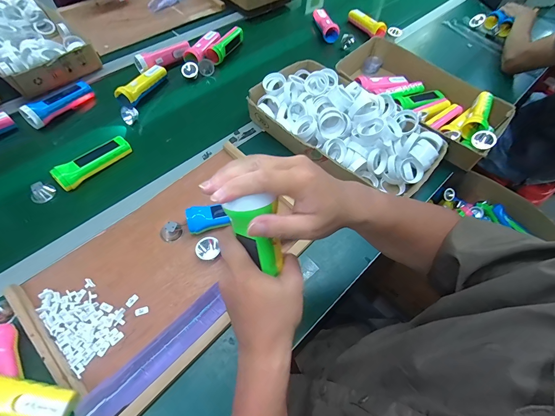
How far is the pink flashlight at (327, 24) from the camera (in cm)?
93.6
